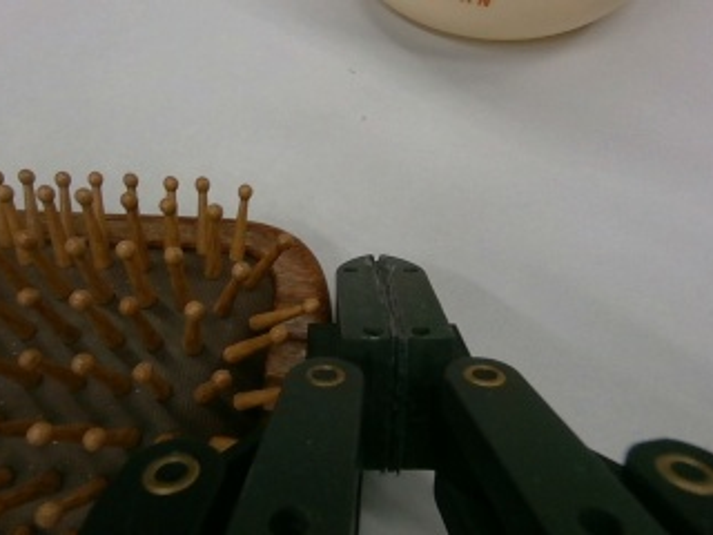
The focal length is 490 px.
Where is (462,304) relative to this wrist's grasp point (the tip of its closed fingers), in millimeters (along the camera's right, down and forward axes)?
(21, 2, 3)

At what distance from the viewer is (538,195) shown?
5.10 inches

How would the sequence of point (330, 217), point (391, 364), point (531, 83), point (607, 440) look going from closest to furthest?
point (391, 364), point (607, 440), point (330, 217), point (531, 83)

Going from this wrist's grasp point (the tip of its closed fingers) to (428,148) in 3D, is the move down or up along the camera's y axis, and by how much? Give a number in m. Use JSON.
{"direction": "up", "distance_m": 0.040}

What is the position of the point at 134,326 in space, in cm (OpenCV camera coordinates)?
(-4.1, 1.1, 8.7)

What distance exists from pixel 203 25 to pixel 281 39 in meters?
0.028

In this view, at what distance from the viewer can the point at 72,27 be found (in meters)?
0.159

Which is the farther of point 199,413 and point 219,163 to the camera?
point 219,163

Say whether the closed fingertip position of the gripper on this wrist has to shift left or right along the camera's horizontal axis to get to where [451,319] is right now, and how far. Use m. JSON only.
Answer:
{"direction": "right", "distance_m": 0.018}

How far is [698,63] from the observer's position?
0.494 feet

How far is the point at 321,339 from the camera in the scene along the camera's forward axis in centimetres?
7.9

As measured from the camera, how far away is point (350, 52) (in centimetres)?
15.3

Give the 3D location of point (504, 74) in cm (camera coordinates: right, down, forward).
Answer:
(4.5, -5.9, 14.9)

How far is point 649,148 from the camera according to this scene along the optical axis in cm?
13.6

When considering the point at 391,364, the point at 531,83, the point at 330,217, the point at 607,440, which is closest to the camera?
the point at 391,364

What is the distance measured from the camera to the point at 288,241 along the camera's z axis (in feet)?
0.295

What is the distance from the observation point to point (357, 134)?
0.454 ft

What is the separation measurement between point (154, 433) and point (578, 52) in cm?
15.8

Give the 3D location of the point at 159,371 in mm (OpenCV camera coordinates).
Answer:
(-35, 18, 84)

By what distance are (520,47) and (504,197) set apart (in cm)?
5.8

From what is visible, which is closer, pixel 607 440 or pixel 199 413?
pixel 199 413

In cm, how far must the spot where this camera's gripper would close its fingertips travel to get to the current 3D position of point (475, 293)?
2.5

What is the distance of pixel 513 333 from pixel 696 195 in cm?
6.5

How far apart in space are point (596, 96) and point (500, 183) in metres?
0.044

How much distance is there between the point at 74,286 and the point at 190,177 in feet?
0.170

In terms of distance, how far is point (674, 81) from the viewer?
0.147 m

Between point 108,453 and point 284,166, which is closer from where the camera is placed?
point 108,453
